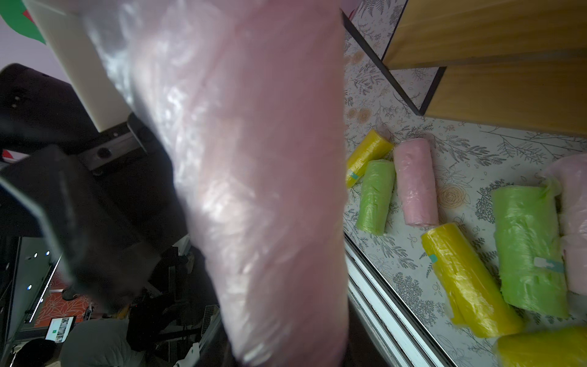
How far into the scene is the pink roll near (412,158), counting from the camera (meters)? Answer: That's 0.36 meters.
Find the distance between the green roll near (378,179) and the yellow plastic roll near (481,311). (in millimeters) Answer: 223 millimeters
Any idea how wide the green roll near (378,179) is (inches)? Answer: 2 inches or so.
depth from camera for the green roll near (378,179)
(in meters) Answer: The green roll near (378,179) sits about 0.40 meters away.
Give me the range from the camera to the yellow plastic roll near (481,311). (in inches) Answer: I'd say 10 inches.
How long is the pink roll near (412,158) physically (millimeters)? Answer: It's about 143 millimeters long.
